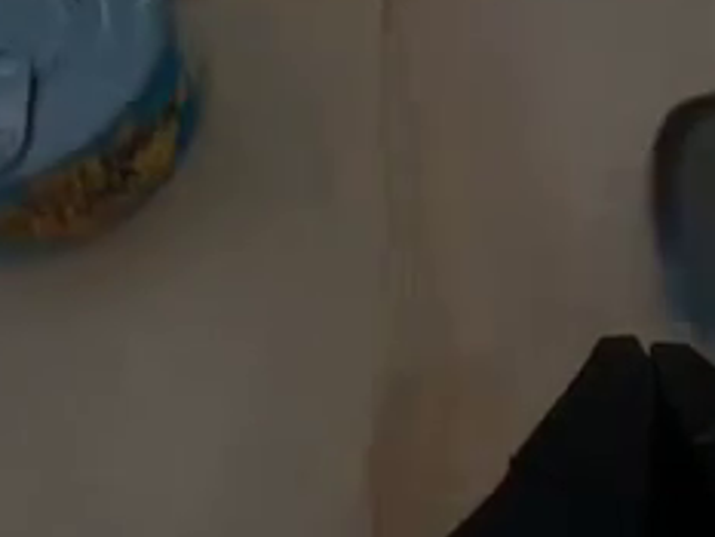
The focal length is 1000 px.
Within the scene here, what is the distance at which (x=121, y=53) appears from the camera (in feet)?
0.75

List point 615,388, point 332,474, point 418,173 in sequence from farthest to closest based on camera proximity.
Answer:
point 418,173
point 332,474
point 615,388

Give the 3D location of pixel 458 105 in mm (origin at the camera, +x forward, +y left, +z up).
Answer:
(250, -26, 41)

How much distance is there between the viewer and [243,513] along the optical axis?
21.6 centimetres

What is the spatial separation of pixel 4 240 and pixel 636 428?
18.3cm

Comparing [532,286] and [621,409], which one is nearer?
[621,409]

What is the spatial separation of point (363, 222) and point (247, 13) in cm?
6.9

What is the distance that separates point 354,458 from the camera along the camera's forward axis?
21.8 cm

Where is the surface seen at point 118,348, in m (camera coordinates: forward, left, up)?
(0.234, 0.050, -0.017)

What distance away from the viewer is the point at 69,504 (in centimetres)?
22.1

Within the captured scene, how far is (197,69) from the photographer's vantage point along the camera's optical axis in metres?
0.26

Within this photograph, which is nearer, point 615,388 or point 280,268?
point 615,388

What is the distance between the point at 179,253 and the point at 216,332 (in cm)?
2.2

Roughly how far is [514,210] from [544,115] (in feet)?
0.09

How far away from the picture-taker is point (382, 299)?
0.23 m

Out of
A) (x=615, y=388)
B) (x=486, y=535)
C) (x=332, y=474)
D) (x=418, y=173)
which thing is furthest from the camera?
(x=418, y=173)

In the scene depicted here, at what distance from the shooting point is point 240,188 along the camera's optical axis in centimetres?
24.7

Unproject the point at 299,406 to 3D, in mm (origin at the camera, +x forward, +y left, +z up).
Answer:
(224, 11, -30)

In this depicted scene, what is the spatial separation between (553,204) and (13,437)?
12.7 cm

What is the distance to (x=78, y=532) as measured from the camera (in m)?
0.22

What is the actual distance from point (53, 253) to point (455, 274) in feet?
0.30

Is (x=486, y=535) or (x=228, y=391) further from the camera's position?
(x=228, y=391)

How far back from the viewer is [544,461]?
0.07 m
